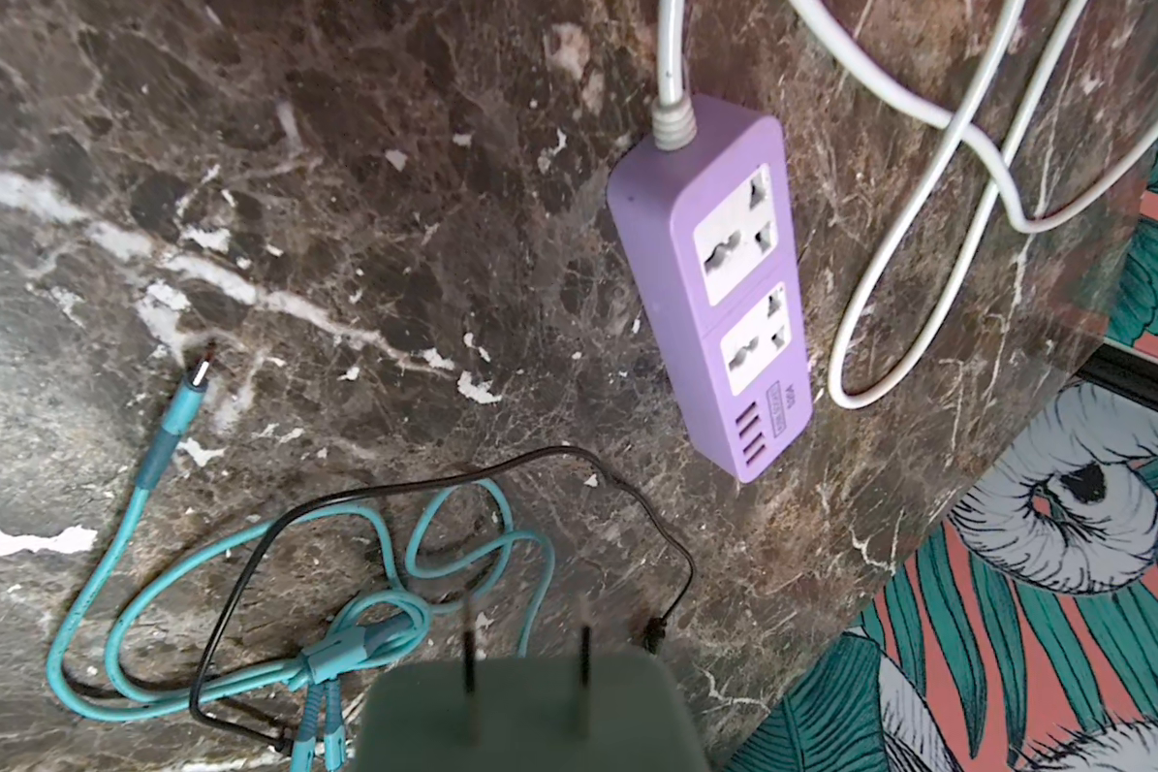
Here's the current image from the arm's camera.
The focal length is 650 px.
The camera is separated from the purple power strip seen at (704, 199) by 8 inches.
